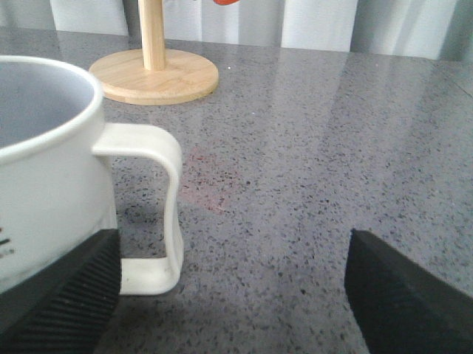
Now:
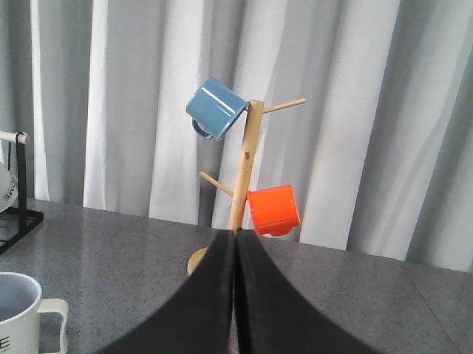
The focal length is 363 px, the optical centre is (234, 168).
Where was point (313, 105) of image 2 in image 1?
out of view
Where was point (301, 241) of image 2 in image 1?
[282, 46]
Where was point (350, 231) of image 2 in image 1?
[357, 23]
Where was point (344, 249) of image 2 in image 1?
[346, 51]
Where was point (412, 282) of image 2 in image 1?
[449, 79]
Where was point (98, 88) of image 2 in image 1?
out of view
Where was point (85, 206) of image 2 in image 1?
out of view
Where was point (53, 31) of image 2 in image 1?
out of view
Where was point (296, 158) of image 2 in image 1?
out of view
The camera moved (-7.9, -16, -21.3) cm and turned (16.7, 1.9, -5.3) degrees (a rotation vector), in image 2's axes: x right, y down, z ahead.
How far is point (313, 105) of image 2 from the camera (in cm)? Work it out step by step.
In image 1: out of view, so can't triangulate
Depth ≈ 69.0 cm
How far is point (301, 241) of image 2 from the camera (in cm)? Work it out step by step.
In image 1: (282, 46)
Lens distortion: small
With the camera's turn undone = (282, 46) rotated by (-16.7, -1.9, 5.3) degrees = (273, 160)
Parallax in y = 160 − 241 = -81 px
Pixels from centre = 160 − 168 = -8 px
Depth = (focal length × move down − pixels from centre × move ahead) ÷ parallax = (363 × (-16) − (-8) × (-21.3)) ÷ (-81) = (-5808 − 170.4) ÷ (-81) = -5978.4 ÷ (-81) = 73.8 cm
